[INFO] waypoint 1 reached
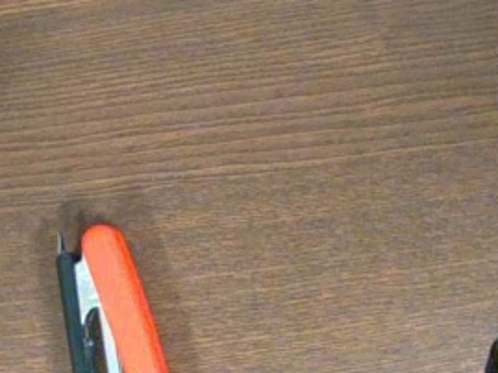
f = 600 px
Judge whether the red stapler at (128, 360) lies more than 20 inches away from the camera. No
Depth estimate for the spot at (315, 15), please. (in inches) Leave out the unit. 12
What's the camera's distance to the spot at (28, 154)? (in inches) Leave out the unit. 12
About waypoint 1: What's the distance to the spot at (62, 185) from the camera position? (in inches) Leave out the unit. 12
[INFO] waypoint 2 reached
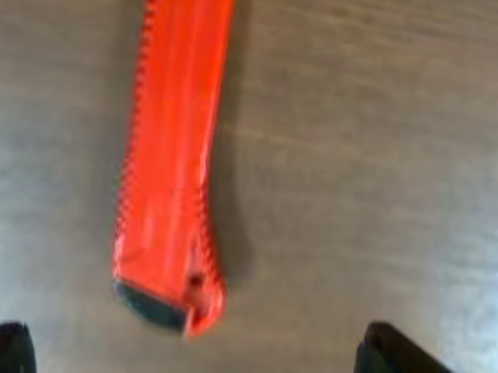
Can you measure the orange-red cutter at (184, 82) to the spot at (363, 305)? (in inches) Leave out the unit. 4
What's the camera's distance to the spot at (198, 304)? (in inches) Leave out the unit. 8
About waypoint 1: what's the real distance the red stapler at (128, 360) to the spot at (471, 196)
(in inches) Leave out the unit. 7
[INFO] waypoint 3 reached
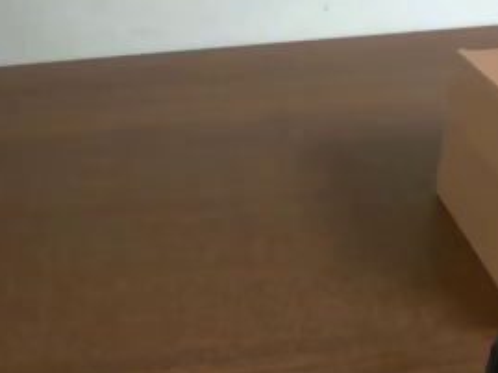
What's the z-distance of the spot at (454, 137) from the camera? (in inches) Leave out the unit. 15
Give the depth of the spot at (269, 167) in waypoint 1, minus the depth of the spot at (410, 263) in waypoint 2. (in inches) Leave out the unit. 3
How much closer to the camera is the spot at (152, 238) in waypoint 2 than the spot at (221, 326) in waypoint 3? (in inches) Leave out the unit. 5
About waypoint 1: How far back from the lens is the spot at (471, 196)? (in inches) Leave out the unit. 11
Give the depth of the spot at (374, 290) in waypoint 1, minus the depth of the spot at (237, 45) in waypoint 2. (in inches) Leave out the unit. 4
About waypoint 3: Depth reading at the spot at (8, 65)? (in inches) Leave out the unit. 24
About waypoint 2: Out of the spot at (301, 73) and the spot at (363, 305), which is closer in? spot at (301, 73)
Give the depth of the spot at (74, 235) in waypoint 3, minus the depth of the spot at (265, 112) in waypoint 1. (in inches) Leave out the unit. 4
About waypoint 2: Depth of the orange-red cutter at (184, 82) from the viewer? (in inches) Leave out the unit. 7
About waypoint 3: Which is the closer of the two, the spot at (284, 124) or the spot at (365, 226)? spot at (365, 226)
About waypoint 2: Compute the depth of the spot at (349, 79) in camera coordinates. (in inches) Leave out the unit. 7
